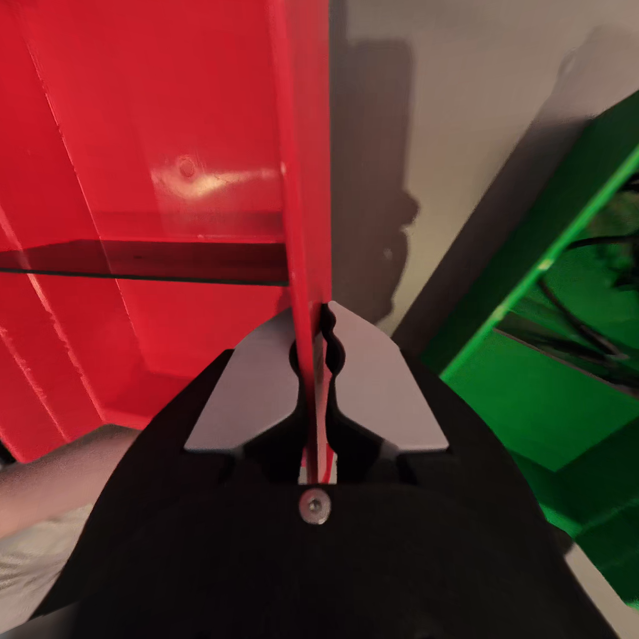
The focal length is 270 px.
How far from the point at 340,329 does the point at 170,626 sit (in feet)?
0.273

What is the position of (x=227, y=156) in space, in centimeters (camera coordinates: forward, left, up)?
(16.0, 5.5, 9.7)

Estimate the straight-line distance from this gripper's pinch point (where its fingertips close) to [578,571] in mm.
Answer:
475

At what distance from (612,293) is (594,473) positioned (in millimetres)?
171

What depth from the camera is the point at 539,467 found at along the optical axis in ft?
0.924

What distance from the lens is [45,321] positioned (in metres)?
0.180

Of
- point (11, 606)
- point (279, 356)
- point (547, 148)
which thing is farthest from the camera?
point (11, 606)

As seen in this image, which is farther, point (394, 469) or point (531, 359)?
point (531, 359)

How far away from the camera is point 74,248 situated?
17.6 centimetres

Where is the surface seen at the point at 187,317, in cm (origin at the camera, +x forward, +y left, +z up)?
(21.7, 10.7, 0.2)

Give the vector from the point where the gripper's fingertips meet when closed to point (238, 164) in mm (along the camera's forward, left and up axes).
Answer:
(15, 47, 86)

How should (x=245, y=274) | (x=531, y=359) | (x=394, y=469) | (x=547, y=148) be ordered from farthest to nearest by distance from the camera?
(x=531, y=359)
(x=547, y=148)
(x=245, y=274)
(x=394, y=469)

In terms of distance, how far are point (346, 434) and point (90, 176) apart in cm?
23.7

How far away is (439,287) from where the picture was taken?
245 millimetres

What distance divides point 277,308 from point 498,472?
0.160 m

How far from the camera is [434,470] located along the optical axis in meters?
0.060

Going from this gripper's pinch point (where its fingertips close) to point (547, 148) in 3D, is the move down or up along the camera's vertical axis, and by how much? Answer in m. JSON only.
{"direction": "up", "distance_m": 0.112}

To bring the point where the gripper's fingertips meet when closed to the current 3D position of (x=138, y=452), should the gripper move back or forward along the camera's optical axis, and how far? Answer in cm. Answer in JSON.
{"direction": "back", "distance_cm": 8.2}

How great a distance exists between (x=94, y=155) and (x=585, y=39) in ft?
1.036

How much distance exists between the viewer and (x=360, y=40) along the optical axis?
19.2cm

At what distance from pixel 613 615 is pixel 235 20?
2.246 feet

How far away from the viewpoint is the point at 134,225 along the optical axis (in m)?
0.191

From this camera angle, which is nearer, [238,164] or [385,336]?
[385,336]

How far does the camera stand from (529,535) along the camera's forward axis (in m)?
0.050

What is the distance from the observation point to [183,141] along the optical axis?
0.161 meters

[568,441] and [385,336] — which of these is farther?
[568,441]

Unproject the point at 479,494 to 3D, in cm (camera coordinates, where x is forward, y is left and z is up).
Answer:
(5.6, -3.3, -3.6)
